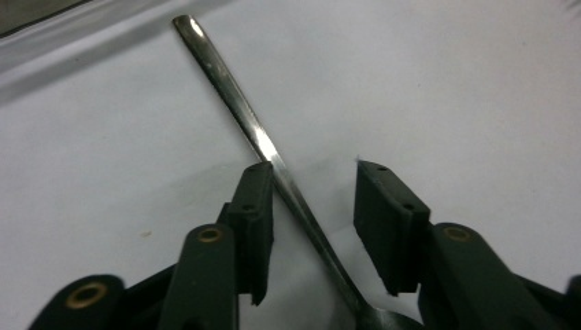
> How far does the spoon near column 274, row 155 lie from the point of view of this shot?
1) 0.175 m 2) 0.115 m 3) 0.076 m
2) 0.115 m
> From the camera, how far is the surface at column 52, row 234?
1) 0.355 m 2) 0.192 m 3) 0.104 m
3) 0.104 m
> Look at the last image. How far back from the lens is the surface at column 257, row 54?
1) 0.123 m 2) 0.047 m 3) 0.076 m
1) 0.123 m
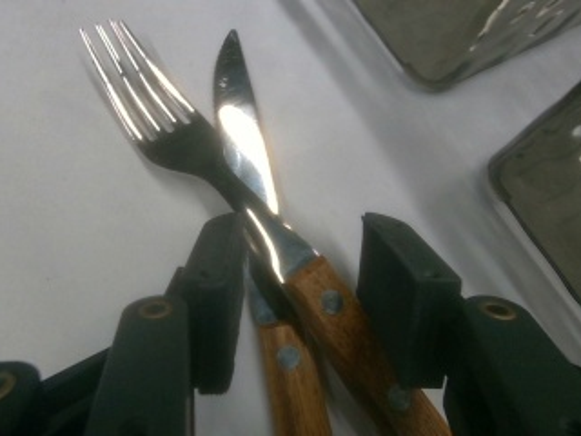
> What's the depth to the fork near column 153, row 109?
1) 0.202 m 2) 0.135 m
2) 0.135 m
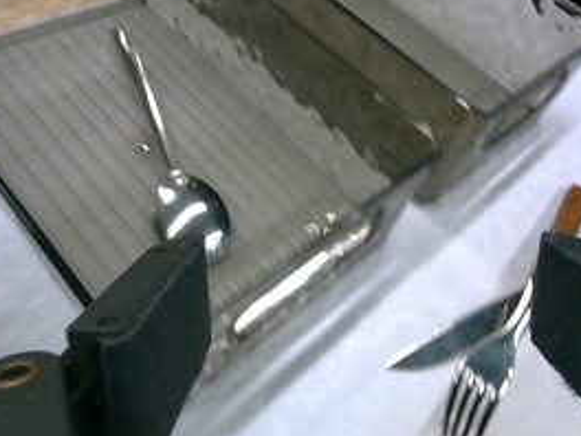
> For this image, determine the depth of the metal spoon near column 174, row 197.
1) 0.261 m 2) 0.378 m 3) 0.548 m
1) 0.261 m
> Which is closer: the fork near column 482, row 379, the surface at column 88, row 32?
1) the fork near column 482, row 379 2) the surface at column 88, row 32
1) the fork near column 482, row 379
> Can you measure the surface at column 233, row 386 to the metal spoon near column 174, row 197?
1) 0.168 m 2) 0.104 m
2) 0.104 m
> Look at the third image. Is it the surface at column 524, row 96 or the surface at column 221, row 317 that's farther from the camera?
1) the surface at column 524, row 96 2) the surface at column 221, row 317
1) the surface at column 524, row 96
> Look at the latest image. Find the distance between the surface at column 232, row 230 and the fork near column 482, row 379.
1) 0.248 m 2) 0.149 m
2) 0.149 m
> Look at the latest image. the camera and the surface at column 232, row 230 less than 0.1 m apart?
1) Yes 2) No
2) No
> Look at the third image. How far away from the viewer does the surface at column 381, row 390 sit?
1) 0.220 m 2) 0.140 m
1) 0.220 m
